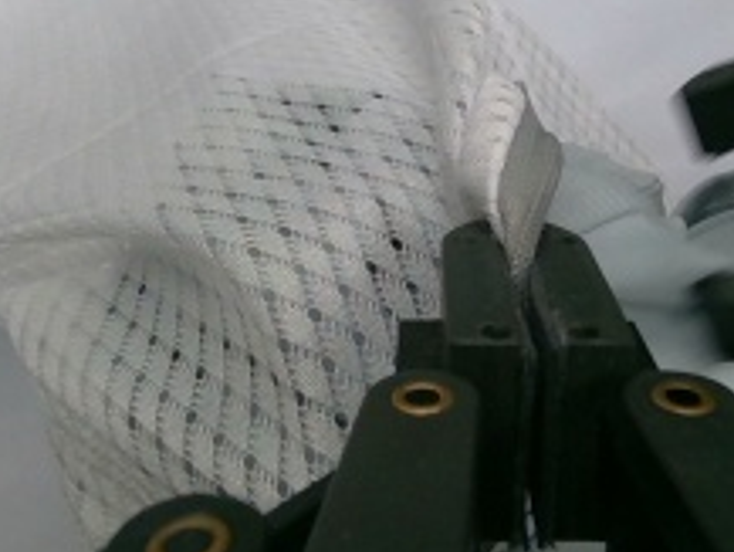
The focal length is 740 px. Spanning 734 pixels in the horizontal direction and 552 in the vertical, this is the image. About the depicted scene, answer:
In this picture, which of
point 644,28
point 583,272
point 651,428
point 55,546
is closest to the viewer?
point 651,428

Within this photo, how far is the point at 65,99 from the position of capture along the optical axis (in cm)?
25.2

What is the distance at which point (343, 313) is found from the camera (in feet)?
0.462

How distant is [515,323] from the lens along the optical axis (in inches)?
3.20

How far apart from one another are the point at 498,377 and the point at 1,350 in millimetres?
161

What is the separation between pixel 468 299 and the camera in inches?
3.42

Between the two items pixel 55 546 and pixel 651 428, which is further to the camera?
pixel 55 546

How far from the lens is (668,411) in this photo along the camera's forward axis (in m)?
0.066

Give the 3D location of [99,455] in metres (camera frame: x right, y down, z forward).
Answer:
(-0.056, 0.038, 0.163)

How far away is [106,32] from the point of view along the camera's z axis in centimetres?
27.7

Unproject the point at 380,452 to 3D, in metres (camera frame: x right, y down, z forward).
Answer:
(0.001, 0.015, 0.066)

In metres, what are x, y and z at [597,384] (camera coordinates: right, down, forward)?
(0.024, 0.011, 0.074)

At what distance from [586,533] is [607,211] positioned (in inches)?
2.60

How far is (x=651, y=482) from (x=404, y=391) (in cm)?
2.5

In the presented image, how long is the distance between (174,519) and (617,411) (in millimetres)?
41

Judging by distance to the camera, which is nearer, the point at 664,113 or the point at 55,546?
the point at 55,546

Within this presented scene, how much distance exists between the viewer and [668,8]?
31.6 centimetres

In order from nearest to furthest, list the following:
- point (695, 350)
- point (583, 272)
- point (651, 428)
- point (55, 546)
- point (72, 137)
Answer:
1. point (651, 428)
2. point (583, 272)
3. point (695, 350)
4. point (55, 546)
5. point (72, 137)

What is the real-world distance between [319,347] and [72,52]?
188mm

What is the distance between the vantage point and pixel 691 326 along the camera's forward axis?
0.122 m

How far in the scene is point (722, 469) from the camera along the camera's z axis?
59 millimetres

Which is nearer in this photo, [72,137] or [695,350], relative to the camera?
[695,350]
